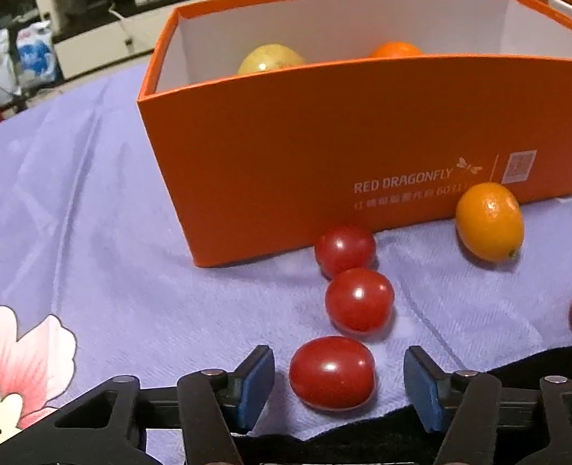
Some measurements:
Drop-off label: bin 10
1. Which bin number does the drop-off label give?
The label gives bin 10.
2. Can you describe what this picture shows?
A black gripper reaches toward round red objects on a pale purple cloth, with an orange fruit and an orange box holding more items behind them.
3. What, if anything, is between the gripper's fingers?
A round red object, like a small tomato
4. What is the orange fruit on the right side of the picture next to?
An orange box
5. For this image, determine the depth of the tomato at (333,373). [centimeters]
The estimated depth of the tomato at (333,373) from the camera is 14.0 centimeters.
